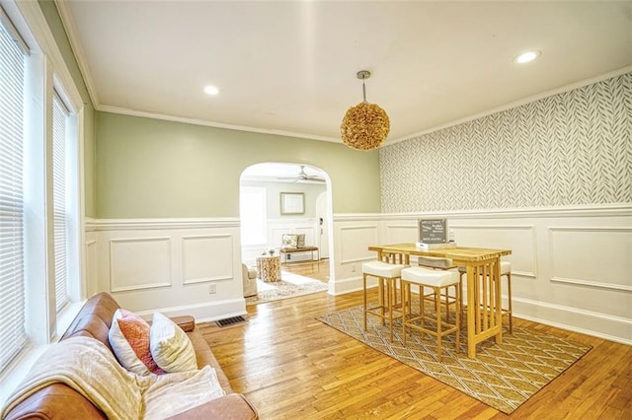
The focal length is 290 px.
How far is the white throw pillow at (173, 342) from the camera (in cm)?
164.0
